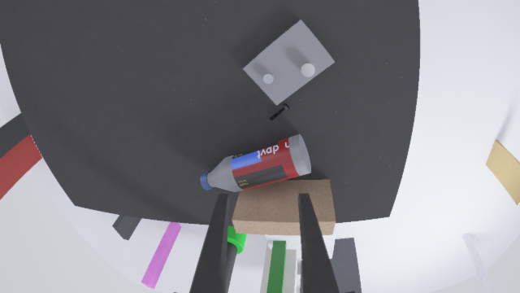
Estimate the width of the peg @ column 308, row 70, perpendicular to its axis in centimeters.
1.7
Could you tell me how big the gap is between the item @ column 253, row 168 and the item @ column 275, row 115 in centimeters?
3.0
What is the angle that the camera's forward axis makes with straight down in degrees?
34
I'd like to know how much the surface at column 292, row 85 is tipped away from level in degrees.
0
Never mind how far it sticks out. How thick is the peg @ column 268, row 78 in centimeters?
1.3
